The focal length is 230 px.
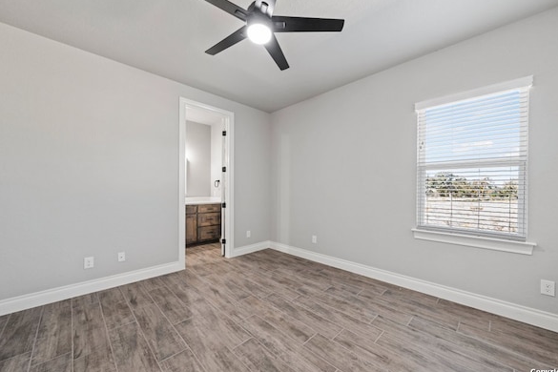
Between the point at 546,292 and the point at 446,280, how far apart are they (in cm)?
71

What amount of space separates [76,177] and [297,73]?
2827 mm

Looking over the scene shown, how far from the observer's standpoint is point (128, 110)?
2.90 meters

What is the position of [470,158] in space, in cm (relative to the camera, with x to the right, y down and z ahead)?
(194, -27, 219)

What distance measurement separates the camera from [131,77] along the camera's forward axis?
290cm

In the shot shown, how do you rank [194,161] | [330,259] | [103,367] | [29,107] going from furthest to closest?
[194,161] → [330,259] → [29,107] → [103,367]

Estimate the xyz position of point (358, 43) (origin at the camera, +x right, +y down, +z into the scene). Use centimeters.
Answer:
(83, -147, 228)

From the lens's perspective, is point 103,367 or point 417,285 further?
point 417,285

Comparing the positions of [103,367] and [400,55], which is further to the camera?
[400,55]

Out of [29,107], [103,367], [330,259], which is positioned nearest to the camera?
[103,367]

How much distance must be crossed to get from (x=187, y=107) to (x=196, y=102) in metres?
0.20

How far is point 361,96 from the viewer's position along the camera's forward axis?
10.1 ft

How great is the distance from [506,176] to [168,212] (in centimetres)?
387

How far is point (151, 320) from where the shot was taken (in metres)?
2.10

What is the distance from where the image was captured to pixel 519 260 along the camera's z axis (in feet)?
6.33

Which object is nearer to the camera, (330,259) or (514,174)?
(514,174)

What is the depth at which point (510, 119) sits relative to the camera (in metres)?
1.97

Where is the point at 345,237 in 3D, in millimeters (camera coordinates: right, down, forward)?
(986, 759, 3269)

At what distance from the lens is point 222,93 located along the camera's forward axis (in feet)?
11.8

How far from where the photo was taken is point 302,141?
392cm

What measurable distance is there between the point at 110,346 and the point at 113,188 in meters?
1.70

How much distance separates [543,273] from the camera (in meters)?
1.83

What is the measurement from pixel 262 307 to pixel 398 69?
3132mm
